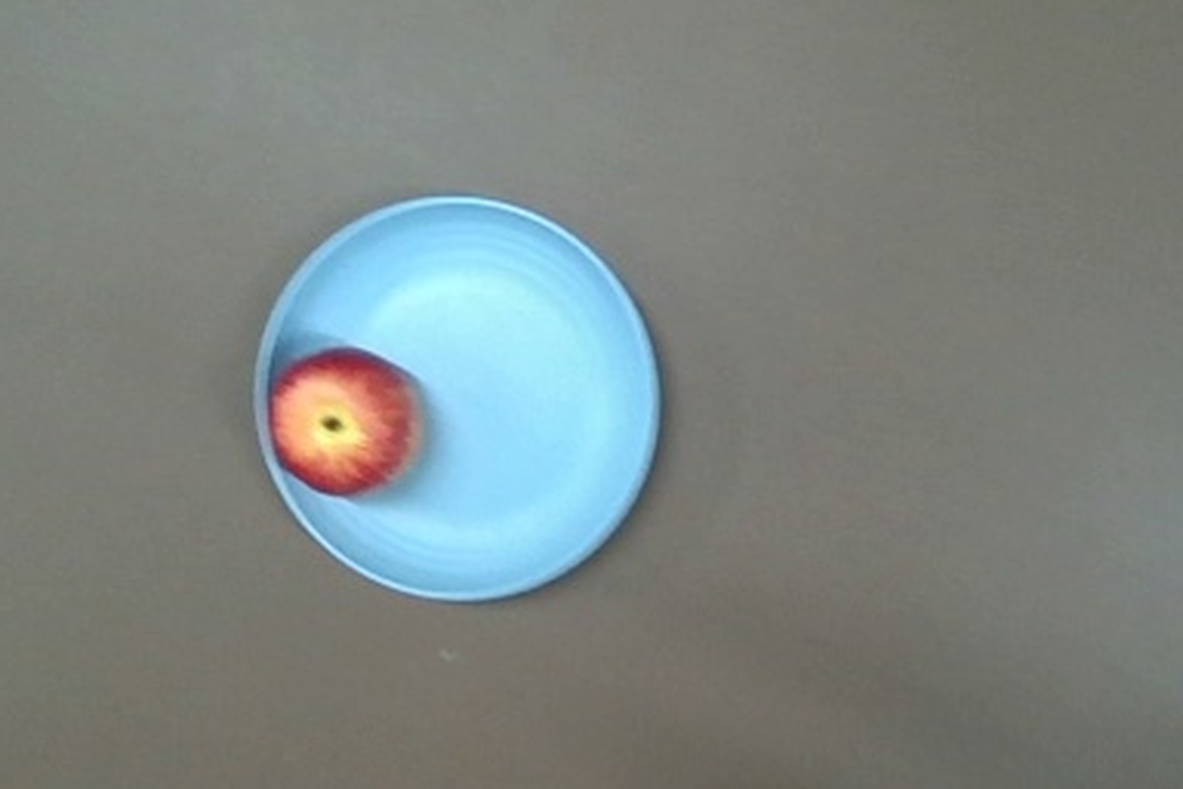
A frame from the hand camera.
Measure the width of the apple at (340,405) from the image. [cm]
6.9 cm
distance camera the apple at (340,405)
[cm]
55.6 cm
How far is it from the apple at (340,405) over to the blue plate at (519,331) (cm)?
10.1 cm
